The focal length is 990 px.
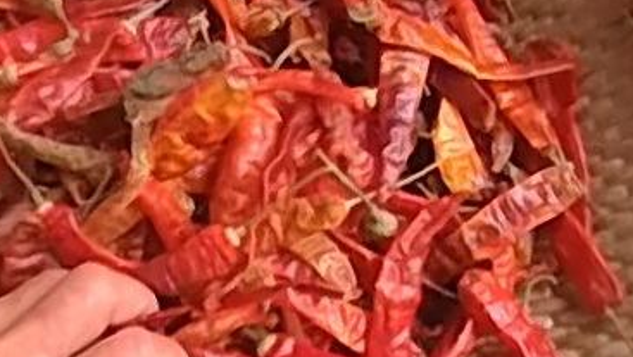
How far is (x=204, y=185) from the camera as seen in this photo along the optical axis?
1.305 feet

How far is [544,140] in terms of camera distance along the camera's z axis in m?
0.417

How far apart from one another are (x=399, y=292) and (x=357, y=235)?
0.102 feet

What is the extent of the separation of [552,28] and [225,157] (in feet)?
0.588

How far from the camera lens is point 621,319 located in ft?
1.286

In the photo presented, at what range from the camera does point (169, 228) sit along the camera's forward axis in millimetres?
380

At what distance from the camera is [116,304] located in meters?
0.356

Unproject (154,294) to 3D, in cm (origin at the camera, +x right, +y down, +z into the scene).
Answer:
(-5.9, 4.2, 37.6)

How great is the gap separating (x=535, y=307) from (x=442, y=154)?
0.076m

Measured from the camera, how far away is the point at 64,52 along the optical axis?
1.372 ft

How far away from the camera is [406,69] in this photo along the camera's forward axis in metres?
0.412

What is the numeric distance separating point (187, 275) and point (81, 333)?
0.147 ft

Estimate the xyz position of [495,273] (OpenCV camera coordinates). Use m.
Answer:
(0.073, 0.038, 0.398)

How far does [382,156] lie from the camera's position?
396mm

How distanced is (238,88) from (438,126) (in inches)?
4.04

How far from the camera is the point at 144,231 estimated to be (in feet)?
1.284

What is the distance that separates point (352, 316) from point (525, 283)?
0.246 ft

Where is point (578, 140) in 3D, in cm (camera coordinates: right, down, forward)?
(11.5, -1.6, 42.3)
